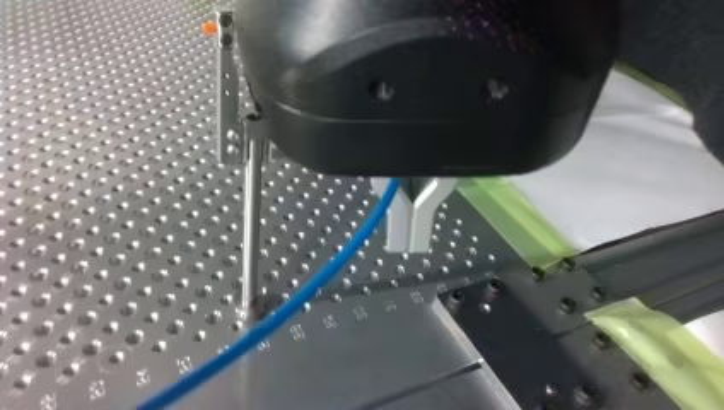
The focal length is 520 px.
Checking the thin post near <251, 238> against pixel <188, 125>, the farther from the camera turns out to be pixel <188, 125>.
The 3D distance between the thin post near <251, 238> and pixel <502, 188> comes to 25.0 cm.
Between pixel <678, 156> and pixel <103, 135>, the one closer to the camera is pixel <103, 135>.
Pixel <24, 373> sits 24.4 cm from the camera.
The distance separating pixel <214, 311> and pixel <103, 135> is roughly 19.8 cm.
The camera sees pixel <214, 311> at a depth of 29.0 cm.
The distance from the camera to pixel <502, 188> is 43.6 cm.
The camera's distance to pixel <350, 325> comes out to 29.9 cm.
